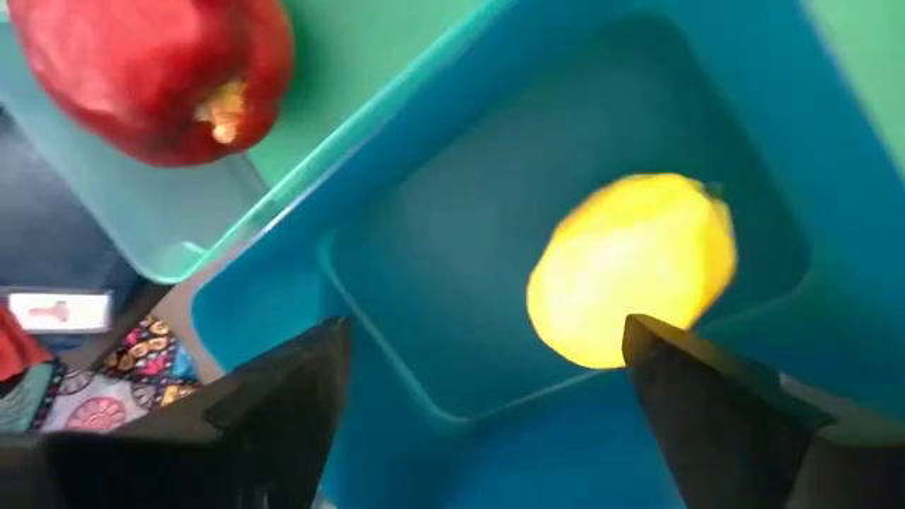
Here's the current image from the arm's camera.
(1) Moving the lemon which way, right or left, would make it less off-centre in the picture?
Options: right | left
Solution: left
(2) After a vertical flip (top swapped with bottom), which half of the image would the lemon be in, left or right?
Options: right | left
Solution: right
